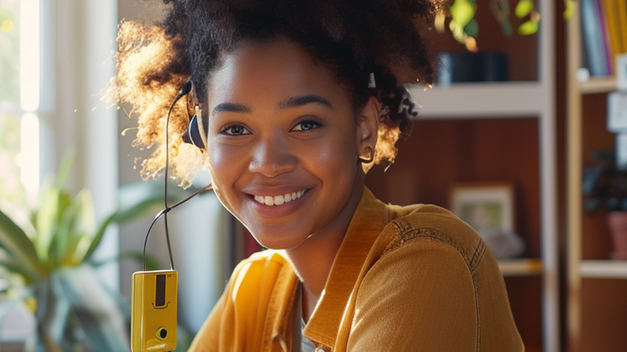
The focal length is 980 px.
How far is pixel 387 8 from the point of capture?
1.34 metres

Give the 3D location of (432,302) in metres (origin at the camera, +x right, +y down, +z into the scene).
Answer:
(0.13, 0.13, 1.05)

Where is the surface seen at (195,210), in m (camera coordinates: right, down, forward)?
(-0.37, 0.11, 3.07)

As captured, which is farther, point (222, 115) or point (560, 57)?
point (560, 57)

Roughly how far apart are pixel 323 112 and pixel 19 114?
89.6 inches

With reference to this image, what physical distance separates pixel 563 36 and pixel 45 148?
1719mm

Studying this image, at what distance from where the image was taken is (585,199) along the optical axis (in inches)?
107

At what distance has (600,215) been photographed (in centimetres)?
276

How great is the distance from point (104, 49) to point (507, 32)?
1.42 m

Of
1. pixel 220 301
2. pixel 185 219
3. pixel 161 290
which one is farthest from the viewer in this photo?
pixel 185 219

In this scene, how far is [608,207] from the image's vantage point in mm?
2682

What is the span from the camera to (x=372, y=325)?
1056 mm

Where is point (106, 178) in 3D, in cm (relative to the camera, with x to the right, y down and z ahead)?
(-70, 1, 325)

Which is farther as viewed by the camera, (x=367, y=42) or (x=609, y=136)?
(x=609, y=136)

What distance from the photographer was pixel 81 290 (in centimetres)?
276

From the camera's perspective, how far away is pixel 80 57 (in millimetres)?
3362

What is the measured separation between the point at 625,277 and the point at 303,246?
5.50 feet

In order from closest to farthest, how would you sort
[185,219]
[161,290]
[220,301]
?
[161,290] < [220,301] < [185,219]

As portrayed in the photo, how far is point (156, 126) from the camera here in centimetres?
157

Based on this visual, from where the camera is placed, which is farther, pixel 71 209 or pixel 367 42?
pixel 71 209

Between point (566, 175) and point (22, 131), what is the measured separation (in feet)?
5.84

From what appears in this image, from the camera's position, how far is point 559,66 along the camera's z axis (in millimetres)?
2861

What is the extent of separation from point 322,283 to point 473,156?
1670mm
